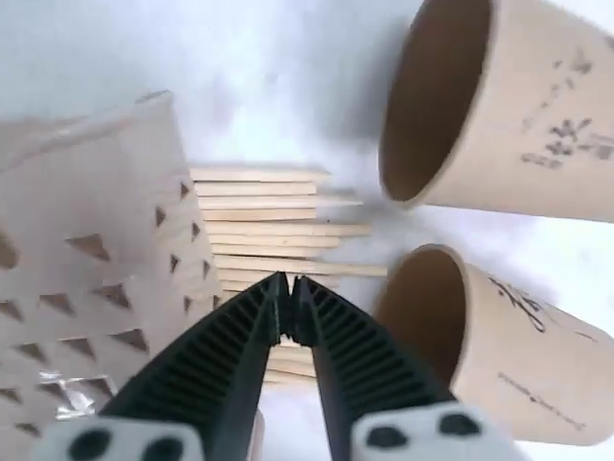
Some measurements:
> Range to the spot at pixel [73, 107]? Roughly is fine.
187 millimetres or so.
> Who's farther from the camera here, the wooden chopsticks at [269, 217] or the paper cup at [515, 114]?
The wooden chopsticks are further away.
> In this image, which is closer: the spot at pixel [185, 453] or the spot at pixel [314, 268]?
The spot at pixel [185, 453] is closest.
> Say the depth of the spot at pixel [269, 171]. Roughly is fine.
The depth is 192 millimetres.
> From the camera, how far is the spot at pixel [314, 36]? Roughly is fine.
It's about 171 millimetres away.
